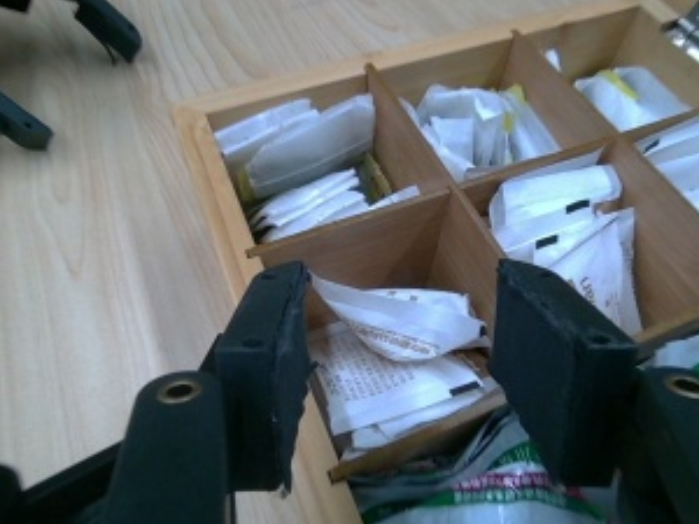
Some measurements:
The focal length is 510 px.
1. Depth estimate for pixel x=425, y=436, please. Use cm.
Its depth is about 12.4 centimetres.
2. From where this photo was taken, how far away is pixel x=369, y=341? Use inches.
Maybe 6.7 inches.
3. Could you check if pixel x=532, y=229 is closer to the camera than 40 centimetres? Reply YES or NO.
YES.
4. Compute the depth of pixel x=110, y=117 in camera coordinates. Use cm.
Estimated at 29.9 centimetres.
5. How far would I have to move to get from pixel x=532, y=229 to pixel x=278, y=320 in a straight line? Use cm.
It's about 12.3 centimetres.
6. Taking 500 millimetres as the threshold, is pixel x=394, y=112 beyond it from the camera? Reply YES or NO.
NO.
